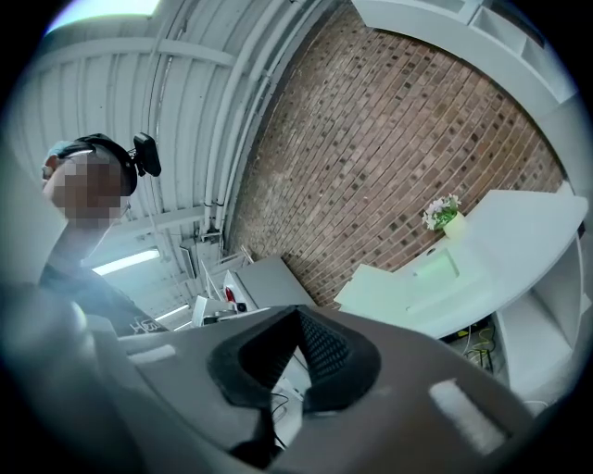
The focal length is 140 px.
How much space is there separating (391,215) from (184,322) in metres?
5.48

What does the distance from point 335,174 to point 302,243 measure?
0.65m

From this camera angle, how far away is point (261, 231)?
166.2cm

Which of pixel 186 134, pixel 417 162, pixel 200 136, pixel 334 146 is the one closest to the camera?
pixel 417 162

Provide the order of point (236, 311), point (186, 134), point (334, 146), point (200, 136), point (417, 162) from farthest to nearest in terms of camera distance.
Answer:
point (200, 136) → point (186, 134) → point (334, 146) → point (417, 162) → point (236, 311)

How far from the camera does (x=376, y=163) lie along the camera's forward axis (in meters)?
0.72

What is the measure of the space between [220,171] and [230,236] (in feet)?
4.02

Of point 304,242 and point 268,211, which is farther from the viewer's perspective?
point 268,211

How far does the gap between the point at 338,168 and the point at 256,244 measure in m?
1.38

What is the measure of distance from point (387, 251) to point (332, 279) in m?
0.52

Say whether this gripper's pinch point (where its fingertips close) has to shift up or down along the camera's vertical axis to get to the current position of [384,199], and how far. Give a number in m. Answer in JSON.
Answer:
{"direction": "up", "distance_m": 0.277}

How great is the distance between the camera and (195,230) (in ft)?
7.16

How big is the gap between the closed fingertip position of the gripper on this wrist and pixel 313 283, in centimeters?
129.1

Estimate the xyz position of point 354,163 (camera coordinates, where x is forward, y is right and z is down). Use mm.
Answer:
(806, 372, -472)

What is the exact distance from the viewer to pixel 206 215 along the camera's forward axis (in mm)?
1667

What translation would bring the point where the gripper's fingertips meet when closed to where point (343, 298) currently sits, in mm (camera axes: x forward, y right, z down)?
(377, 181, 178)

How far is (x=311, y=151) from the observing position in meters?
0.97

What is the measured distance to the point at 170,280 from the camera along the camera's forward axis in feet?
8.29

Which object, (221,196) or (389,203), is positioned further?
(221,196)

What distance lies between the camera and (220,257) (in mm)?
2636

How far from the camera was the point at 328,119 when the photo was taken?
81.1cm

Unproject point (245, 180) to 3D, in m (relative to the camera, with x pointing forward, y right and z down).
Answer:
(1.632, -0.645, -0.711)

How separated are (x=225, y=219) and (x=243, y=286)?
1.66 metres

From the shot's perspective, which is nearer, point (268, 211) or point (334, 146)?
point (334, 146)

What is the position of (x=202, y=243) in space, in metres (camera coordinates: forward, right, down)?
(2.107, -1.584, 0.107)

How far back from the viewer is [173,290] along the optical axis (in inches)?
109.11

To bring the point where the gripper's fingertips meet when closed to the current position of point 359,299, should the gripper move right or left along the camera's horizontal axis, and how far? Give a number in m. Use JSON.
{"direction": "right", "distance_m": 0.243}
